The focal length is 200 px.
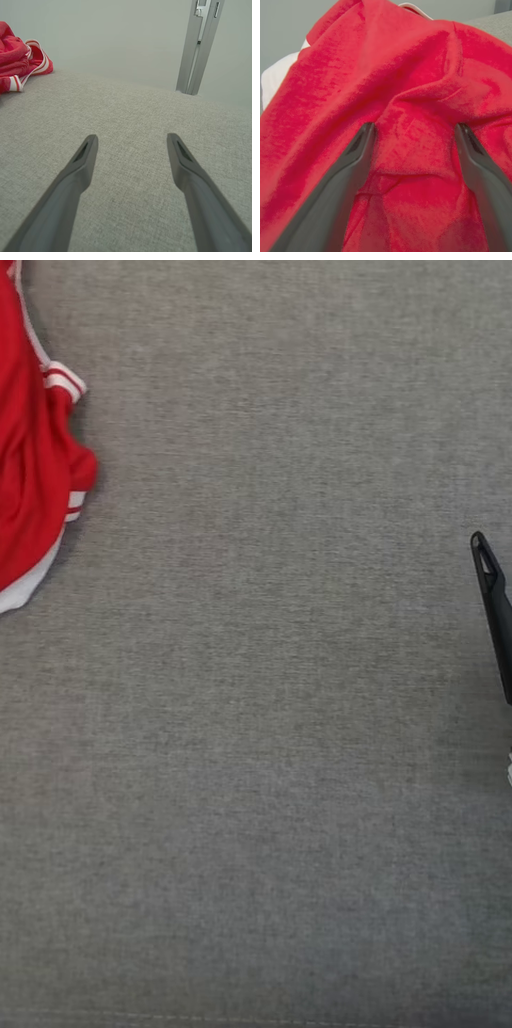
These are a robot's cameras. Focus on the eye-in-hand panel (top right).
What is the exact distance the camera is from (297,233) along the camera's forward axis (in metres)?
0.059

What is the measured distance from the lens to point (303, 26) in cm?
51.4

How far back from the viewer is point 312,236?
0.197ft

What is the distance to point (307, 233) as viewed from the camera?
0.197 feet

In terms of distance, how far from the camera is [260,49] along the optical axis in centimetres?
56.8

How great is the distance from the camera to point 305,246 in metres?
0.058
